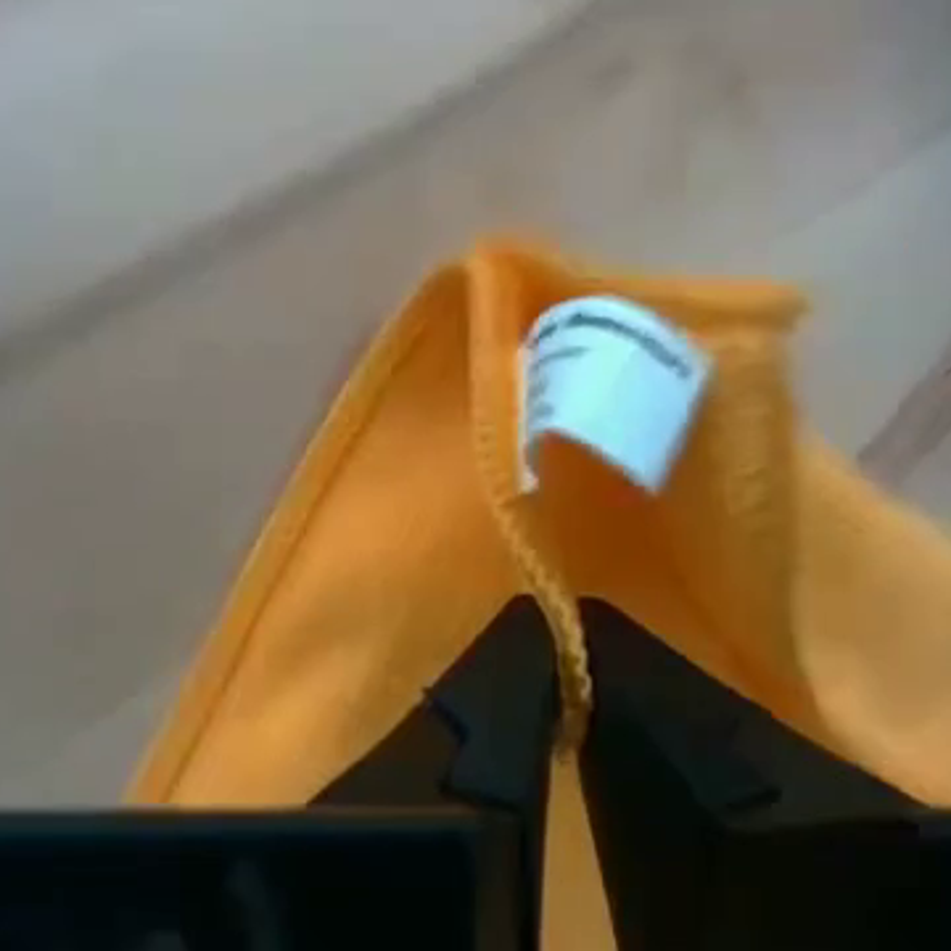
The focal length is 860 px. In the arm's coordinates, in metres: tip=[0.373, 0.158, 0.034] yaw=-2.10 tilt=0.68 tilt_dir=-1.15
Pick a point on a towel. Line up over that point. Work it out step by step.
Towel: at (812, 593)
Spot straight below the gripper: (479, 636)
Offset right in the picture ≈ 0.063 m
Offset up in the picture ≈ 0.008 m
Picture right, in the arm's axes = (cos(yaw), sin(yaw)) = (cos(-2.10), sin(-2.10)) = (-0.505, -0.863)
Picture up, in the arm's axes = (-sin(yaw), cos(yaw)) = (0.863, -0.505)
Move = offset right × picture right + offset up × picture up = 0.063 × (-0.505, -0.863) + 0.008 × (0.863, -0.505) = (-0.025, -0.058) m
Target = tip + move = (0.373, 0.158) + (-0.025, -0.058) = (0.348, 0.100) m
Distance to move = √((-0.025)² + (-0.058)²) = 0.063 m
Already lined up (within 0.02 m)? 0.063 ≥ 0.02, so no
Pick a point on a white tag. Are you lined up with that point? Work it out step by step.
White tag: at (614, 373)
Spot straight below the gripper: (479, 636)
Offset right in the picture ≈ -0.006 m (measured parallel to the ground, though from here the point appears right of the landing spot)
Offset up in the picture ≈ 0.028 m
Picture right, in the arm's axes = (cos(yaw), sin(yaw)) = (cos(-2.10), sin(-2.10)) = (-0.505, -0.863)
Picture up, in the arm's axes = (-sin(yaw), cos(yaw)) = (0.863, -0.505)
Move = offset right × picture right + offset up × picture up = -0.006 × (-0.505, -0.863) + 0.028 × (0.863, -0.505) = (0.027, -0.009) m
Target = tip + move = (0.373, 0.158) + (0.027, -0.009) = (0.400, 0.149) m
Distance to move = √(0.027² + (-0.009)²) = 0.028 m
Lined up (within 0.02 m)? 0.028 ≥ 0.02, so no
